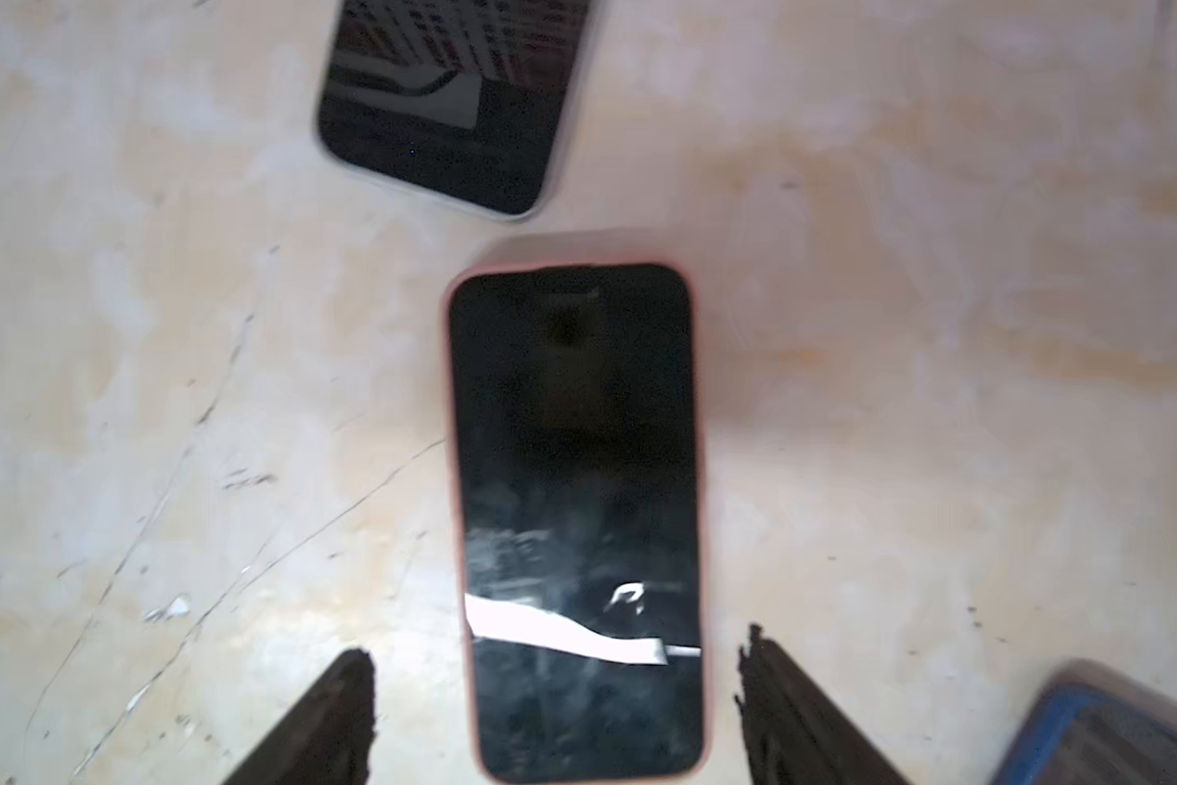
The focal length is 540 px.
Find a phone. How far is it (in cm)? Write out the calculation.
Location: (465, 6)
Edge pixels: (341, 9), (574, 70)
Size in the image = √((574 - 341)² + (70 - 9)²) = 241 px
Actual size ≈ 6.8 cm
Depth = focal length · actual size / size in the image = 540 · 6.8 / 241 = 15.2 cm
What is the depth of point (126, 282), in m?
0.163
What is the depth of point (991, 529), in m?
0.173
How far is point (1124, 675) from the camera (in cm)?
17.6
